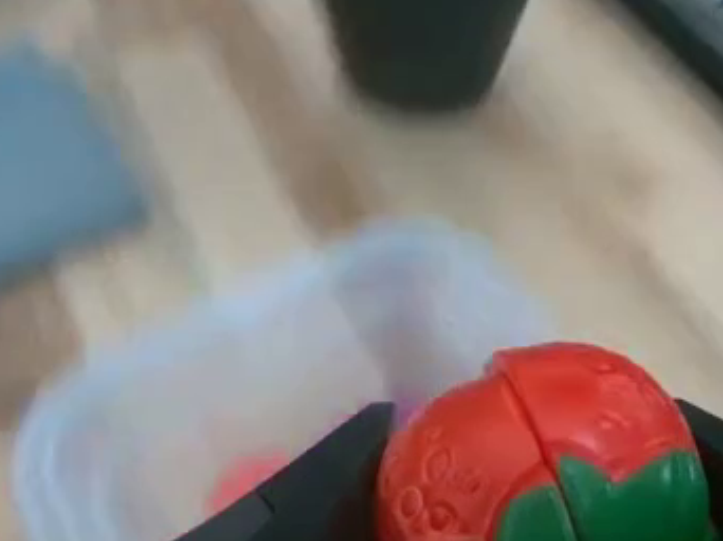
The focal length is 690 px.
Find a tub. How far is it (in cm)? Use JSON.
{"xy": [161, 421], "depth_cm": 16.3}
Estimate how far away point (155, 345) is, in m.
0.16
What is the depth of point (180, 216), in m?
0.29
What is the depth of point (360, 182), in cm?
31.4
